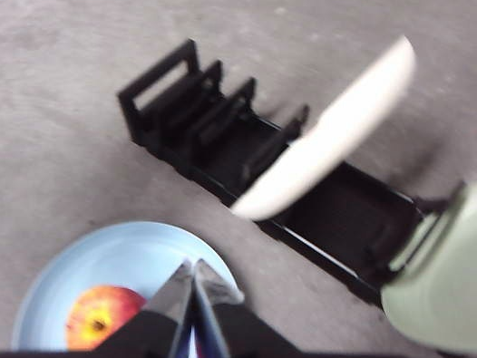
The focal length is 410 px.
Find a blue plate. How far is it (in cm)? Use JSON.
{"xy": [135, 256], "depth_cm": 41.1}
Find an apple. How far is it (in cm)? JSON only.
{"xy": [102, 308], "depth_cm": 31.7}
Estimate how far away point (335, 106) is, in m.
0.262
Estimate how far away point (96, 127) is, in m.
0.526
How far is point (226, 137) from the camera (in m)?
0.489
